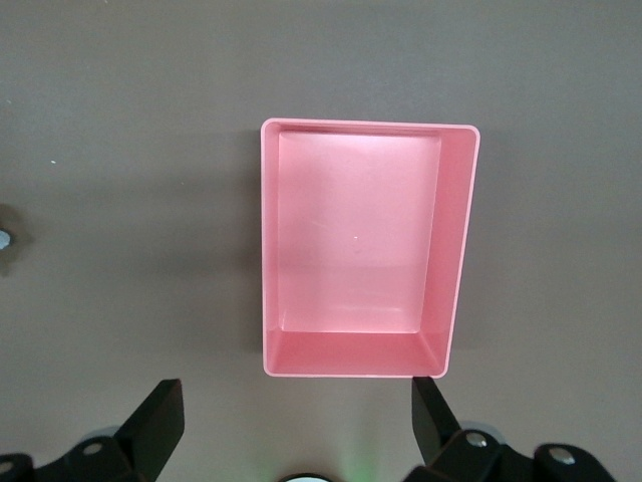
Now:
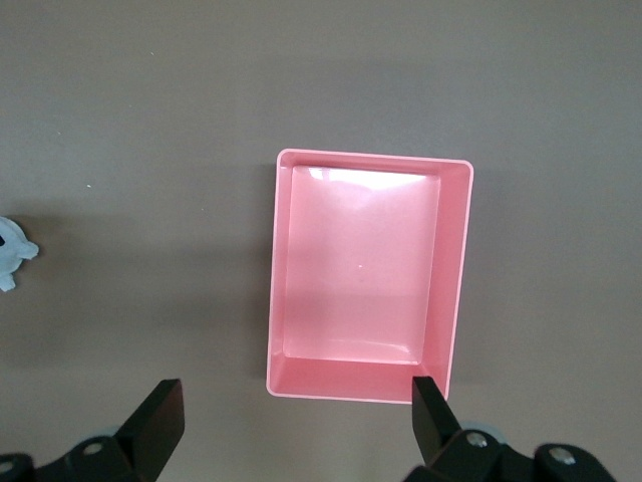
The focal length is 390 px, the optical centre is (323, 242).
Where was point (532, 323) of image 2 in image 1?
[533, 288]
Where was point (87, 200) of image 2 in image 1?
[54, 178]
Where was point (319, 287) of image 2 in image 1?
[313, 261]
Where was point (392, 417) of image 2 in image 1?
[392, 386]
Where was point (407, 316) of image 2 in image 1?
[406, 286]
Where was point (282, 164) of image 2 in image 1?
[267, 134]
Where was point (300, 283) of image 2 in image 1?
[293, 257]
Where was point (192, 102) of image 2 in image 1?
[159, 62]
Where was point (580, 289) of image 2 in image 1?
[584, 252]
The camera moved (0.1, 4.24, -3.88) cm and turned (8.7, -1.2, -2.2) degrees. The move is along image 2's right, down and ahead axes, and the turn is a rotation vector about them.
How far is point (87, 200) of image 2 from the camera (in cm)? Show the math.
Match in image 1: (54, 178)
Lens distortion: small
Without the rotation = (54, 178) rotated by (-8.7, 1.2, 2.2) degrees = (71, 228)
Disparity in y = 228 - 200 = 28 px
Pixels from centre = 228 - 242 = -14 px
Depth = (focal length · move down - pixels from centre · move ahead) / disparity = (390 · 4.24 - (-14) · (-3.88)) / 28 = (1653.6 - 54.32) / 28 = 1599.28 / 28 = 57.1 cm
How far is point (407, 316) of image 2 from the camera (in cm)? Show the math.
Match in image 1: (406, 286)
Lens distortion: small
Without the rotation = (406, 286) rotated by (-8.7, 1.2, 2.2) degrees = (414, 351)
Disparity in y = 351 - 316 = 35 px
Pixels from centre = 351 - 242 = 109 px
Depth = (focal length · move down - pixels from centre · move ahead) / disparity = (390 · 4.24 - 109 · (-3.88)) / 35 = (1653.6 - (-422.92)) / 35 = 2076.52 / 35 = 59.3 cm
